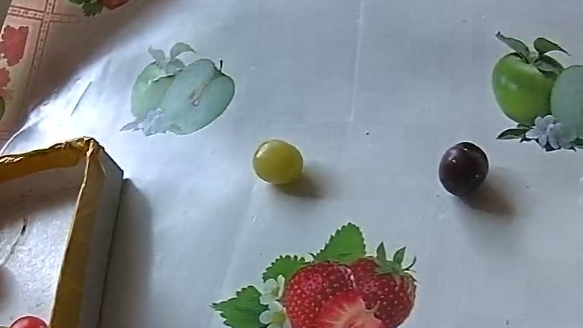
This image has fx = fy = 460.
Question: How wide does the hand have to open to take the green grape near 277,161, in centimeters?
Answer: 2.7 cm.

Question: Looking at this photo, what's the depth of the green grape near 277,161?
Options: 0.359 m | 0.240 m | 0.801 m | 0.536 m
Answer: 0.240 m

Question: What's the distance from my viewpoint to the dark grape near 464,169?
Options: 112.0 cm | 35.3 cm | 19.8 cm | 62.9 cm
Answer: 19.8 cm

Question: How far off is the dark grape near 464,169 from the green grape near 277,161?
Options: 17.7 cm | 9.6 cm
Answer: 9.6 cm

